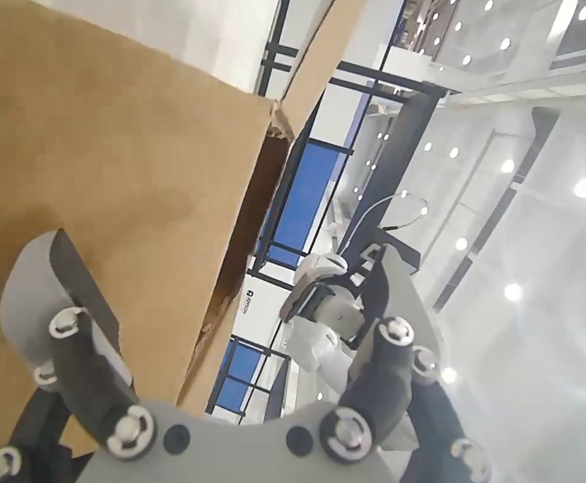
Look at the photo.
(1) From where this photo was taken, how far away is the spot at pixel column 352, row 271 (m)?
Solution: Measured from the camera, the spot at pixel column 352, row 271 is 0.4 m away.
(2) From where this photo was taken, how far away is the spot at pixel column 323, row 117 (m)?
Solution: Measured from the camera, the spot at pixel column 323, row 117 is 2.9 m away.
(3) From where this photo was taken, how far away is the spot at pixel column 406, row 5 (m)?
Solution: Measured from the camera, the spot at pixel column 406, row 5 is 2.5 m away.
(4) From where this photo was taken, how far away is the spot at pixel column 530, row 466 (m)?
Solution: Measured from the camera, the spot at pixel column 530, row 466 is 3.8 m away.
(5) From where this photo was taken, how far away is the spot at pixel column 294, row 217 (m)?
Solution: Measured from the camera, the spot at pixel column 294, row 217 is 3.3 m away.
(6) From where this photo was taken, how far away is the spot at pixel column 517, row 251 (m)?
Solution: Measured from the camera, the spot at pixel column 517, row 251 is 5.0 m away.
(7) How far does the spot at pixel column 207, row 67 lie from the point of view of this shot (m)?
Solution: Seen from the camera, the spot at pixel column 207, row 67 lies at a depth of 0.4 m.
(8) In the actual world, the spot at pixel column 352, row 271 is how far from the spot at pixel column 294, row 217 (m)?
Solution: The spot at pixel column 294, row 217 lies at a distance from the spot at pixel column 352, row 271 of about 2.9 m.
